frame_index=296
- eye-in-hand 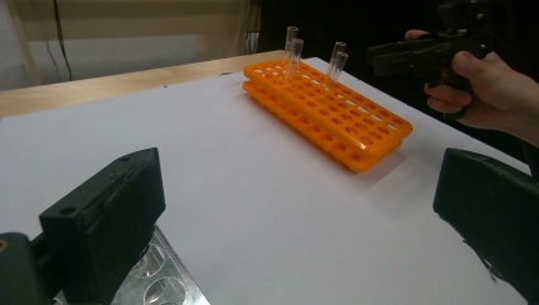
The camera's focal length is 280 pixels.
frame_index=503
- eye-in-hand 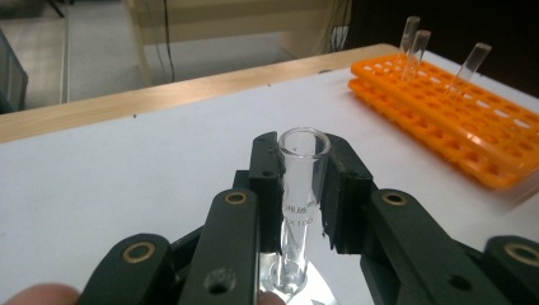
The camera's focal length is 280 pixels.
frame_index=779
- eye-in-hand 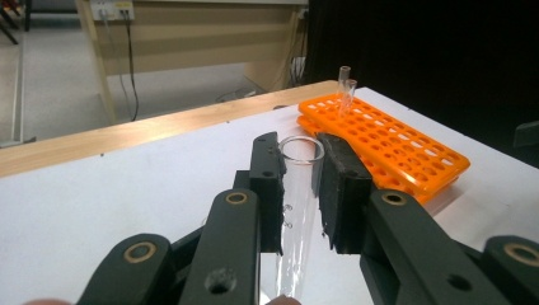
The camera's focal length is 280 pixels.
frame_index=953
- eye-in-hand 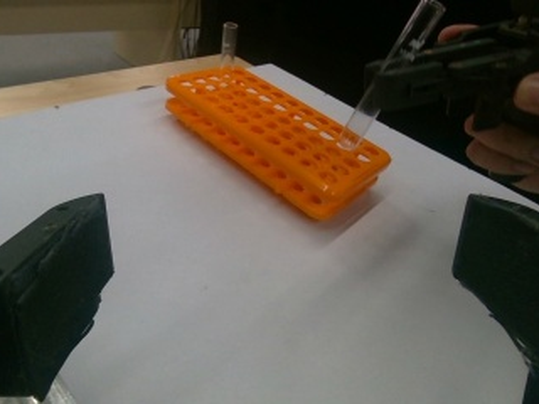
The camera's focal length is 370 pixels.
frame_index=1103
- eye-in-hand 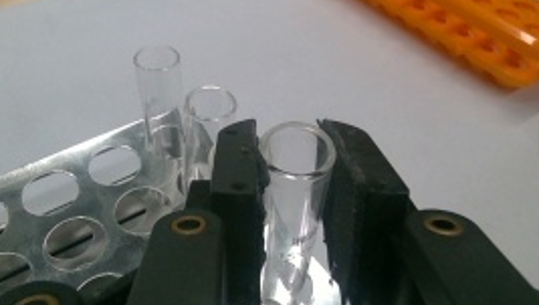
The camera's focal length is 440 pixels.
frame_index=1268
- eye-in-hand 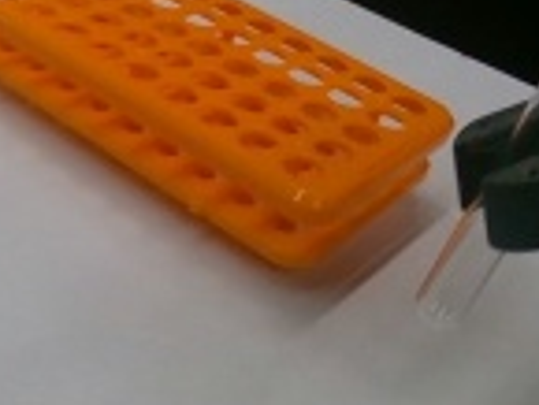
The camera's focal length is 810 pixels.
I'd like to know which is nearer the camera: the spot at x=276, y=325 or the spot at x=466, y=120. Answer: The spot at x=276, y=325
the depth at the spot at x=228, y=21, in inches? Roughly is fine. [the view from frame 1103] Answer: About 14 inches
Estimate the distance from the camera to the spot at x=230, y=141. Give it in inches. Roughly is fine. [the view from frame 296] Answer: About 14 inches
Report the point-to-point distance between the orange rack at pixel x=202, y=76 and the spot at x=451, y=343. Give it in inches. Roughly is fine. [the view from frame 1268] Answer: About 6 inches
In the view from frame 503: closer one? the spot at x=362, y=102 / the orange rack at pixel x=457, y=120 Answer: The orange rack at pixel x=457, y=120
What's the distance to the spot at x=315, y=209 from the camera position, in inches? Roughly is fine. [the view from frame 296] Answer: About 12 inches
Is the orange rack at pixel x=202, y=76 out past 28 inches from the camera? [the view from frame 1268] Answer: No
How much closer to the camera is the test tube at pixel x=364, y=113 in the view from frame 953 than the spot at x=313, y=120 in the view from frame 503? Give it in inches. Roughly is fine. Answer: 5 inches
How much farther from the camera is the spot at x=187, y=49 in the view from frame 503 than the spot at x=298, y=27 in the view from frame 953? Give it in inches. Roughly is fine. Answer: 33 inches
